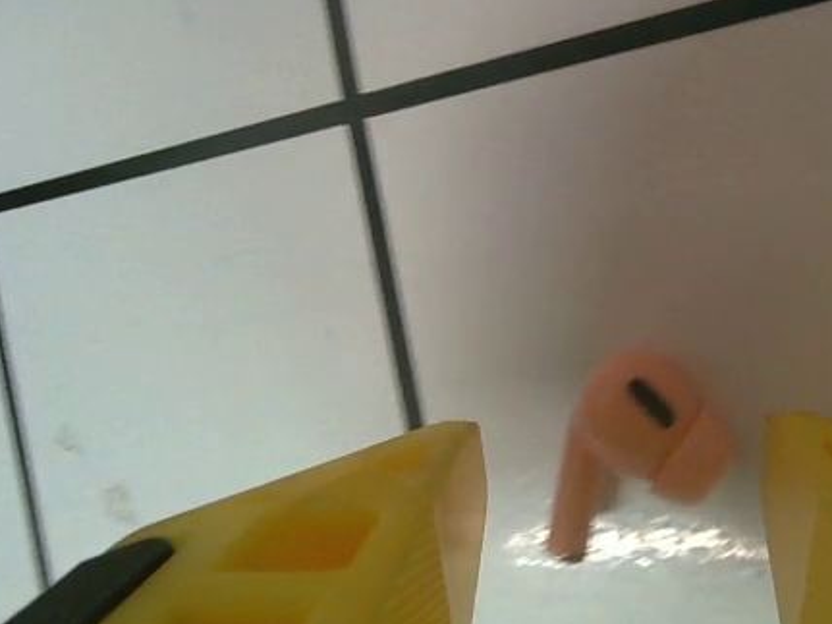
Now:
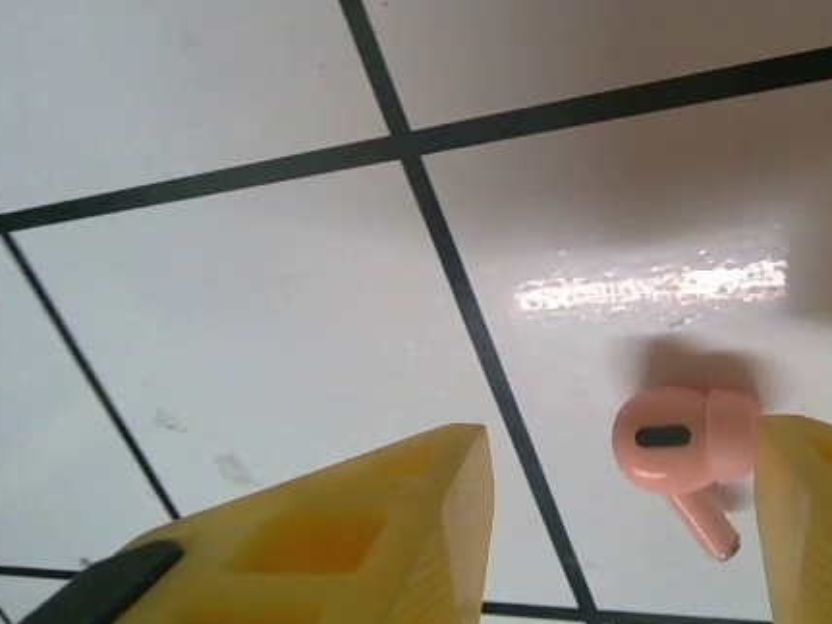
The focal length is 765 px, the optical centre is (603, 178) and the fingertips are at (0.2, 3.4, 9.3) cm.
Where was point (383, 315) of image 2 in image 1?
[303, 301]
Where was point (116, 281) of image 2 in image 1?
[62, 269]
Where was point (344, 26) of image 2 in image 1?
out of view
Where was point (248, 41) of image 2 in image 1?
[236, 15]
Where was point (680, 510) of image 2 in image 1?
[550, 512]
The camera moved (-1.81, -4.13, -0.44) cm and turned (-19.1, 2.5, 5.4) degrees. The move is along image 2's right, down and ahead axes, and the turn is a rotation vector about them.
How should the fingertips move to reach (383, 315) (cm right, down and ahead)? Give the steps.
Match in image 1: (303, 301)
Lens distortion: small
With the camera's turn undone = (303, 301) rotated by (19.1, -2.5, -5.4) degrees = (266, 74)
Shift in y = 74 - 315 = -241 px
Pixels from centre = 74 - 178 = -104 px
Depth = (focal length × move down - pixels from centre × move ahead) / shift = (765 × (-4.13) - (-104) × (-0.44)) / (-241) = (-3159.45 - 45.76) / (-241) = -3205.21 / (-241) = 13.3 cm
Right of the camera = (x - centre x) × depth / focal length = (383 - 603) × 13.3 / 765 = -3.8 cm
Down from the camera = (y - centre y) × depth / focal length = (315 - 178) × 13.3 / 765 = 2.4 cm
Offset = (right, down, depth) - fingertips = (-3.8, 2.4, 13.3) - (0.2, 3.4, 9.3) = (-4.0, -1.0, 4.0) cm
Between the fingers? no
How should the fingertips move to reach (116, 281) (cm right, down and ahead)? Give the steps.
Match in image 1: (62, 269)
Lens distortion: small
With the camera's turn undone = (62, 269) rotated by (19.1, -2.5, -5.4) degrees = (7, 65)
Shift in y = 65 - 281 = -216 px
Pixels from centre = 65 - 178 = -113 px
Depth = (focal length × move down - pixels from centre × move ahead) / shift = (765 × (-4.13) - (-113) × (-0.44)) / (-216) = (-3159.45 - 49.72) / (-216) = -3209.17 / (-216) = 14.9 cm
Right of the camera = (x - centre x) × depth / focal length = (116 - 603) × 14.9 / 765 = -9.5 cm
Down from the camera = (y - centre y) × depth / focal length = (281 - 178) × 14.9 / 765 = 2.0 cm
Offset = (right, down, depth) - fingertips = (-9.5, 2.0, 14.9) - (0.2, 3.4, 9.3) = (-9.7, -1.4, 5.6) cm
Between the fingers? no
